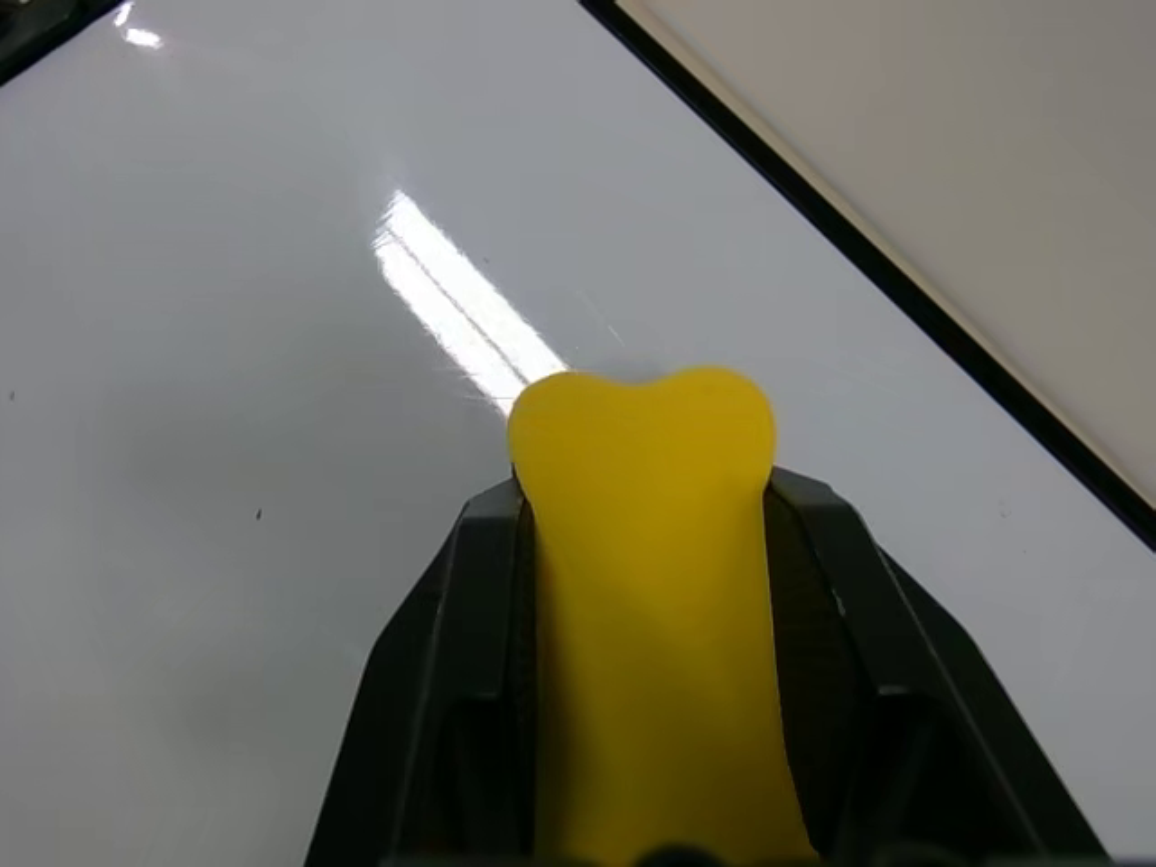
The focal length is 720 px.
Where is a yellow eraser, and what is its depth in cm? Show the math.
Position in the image: (642, 542)
Edge pixels: (545, 627), (770, 607)
Size in pixels = √((770 − 545)² + (627 − 607)²) = 226 px
True size ≈ 2.6 cm
Distance from the camera = focal length × true size / size in pixels = 720 × 2.6 / 226 = 8.3 cm
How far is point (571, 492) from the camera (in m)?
0.09
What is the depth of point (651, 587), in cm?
8.3
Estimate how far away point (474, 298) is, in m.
0.13
